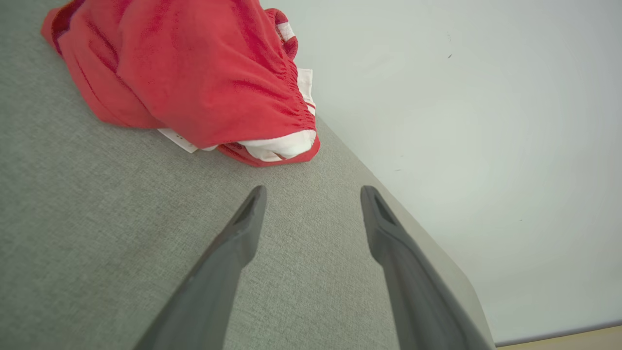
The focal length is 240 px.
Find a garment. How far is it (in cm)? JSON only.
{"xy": [195, 78], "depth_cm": 12.7}
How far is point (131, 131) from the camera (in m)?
0.155
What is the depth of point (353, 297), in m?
0.227
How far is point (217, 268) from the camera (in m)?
0.067
